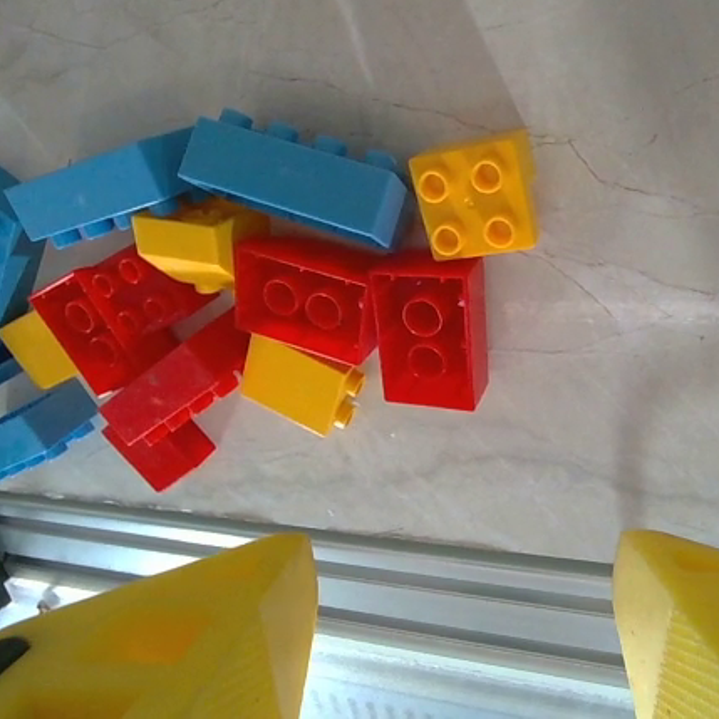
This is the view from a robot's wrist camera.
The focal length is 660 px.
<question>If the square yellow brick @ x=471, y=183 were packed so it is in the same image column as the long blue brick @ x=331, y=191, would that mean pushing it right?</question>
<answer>no</answer>
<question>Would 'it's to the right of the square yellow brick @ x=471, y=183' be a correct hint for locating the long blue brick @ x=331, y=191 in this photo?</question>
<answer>no</answer>
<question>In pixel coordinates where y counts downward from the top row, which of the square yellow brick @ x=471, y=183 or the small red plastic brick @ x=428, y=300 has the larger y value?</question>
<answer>the small red plastic brick</answer>
